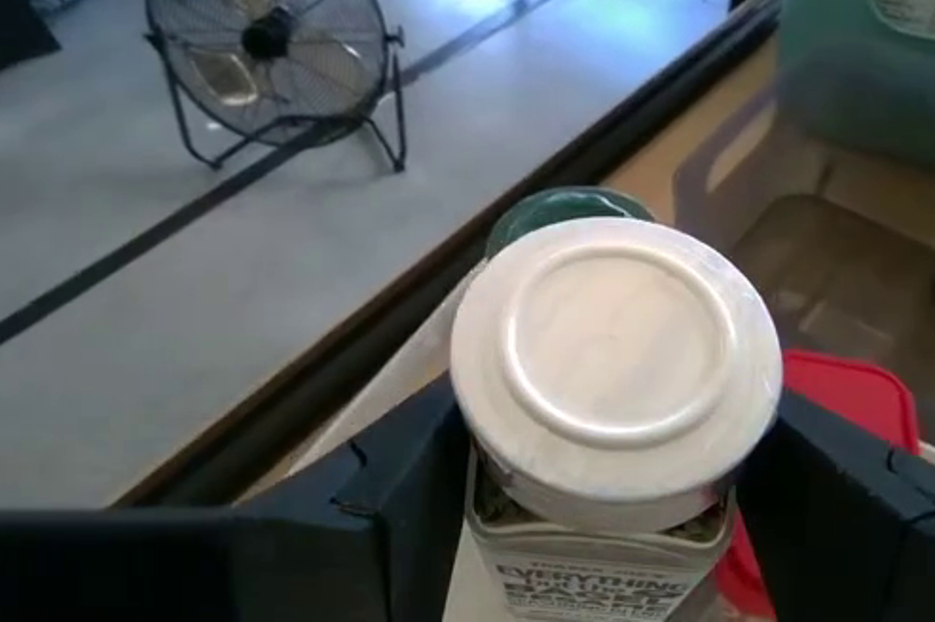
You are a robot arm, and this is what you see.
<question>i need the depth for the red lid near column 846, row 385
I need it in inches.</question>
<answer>Roughly 5.9 inches from the viewpoint.</answer>
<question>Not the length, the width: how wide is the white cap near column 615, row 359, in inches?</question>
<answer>1.7 inches wide.</answer>
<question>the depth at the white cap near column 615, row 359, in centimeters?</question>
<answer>About 8.0 centimeters.</answer>
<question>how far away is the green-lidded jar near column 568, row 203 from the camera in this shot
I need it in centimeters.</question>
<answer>The camera is 15.8 centimeters from the green-lidded jar near column 568, row 203.</answer>
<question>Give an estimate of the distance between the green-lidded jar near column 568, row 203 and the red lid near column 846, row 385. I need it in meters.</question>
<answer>Around 0.083 meters, point to point.</answer>
